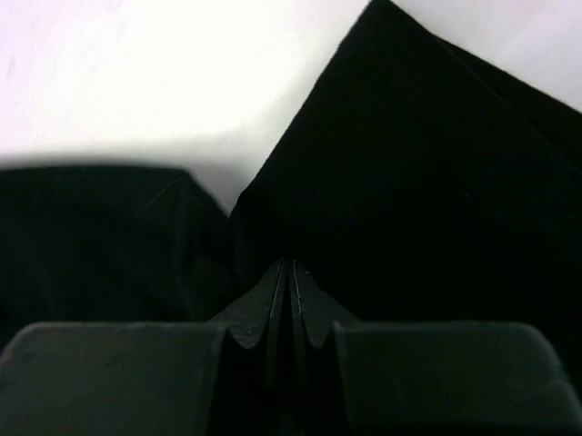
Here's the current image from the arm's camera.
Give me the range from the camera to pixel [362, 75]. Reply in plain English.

The distance from the camera to pixel [362, 75] is 159 millimeters.

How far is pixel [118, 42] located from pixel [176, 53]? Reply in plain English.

The direct distance between pixel [118, 42] and pixel [176, 53] works out to 31 millimeters.

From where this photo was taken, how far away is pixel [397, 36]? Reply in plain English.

Pixel [397, 36] is at a depth of 149 millimeters.

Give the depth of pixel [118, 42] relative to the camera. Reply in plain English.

Pixel [118, 42] appears at a camera distance of 165 millimeters.

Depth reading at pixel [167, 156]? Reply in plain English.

Along the camera's viewing axis, pixel [167, 156] is 167 millimeters out.

